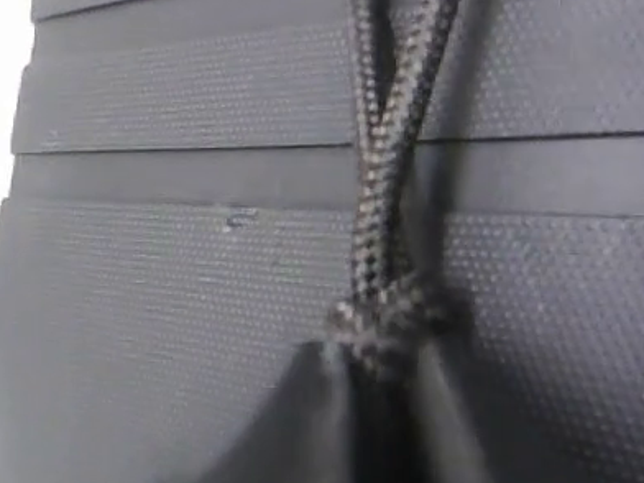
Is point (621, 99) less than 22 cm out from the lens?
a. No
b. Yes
b

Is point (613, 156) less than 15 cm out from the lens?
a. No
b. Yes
b

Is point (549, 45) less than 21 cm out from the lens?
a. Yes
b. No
a

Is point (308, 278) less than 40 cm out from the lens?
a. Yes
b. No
a

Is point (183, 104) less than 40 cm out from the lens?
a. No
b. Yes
b

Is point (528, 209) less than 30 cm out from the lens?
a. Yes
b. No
a

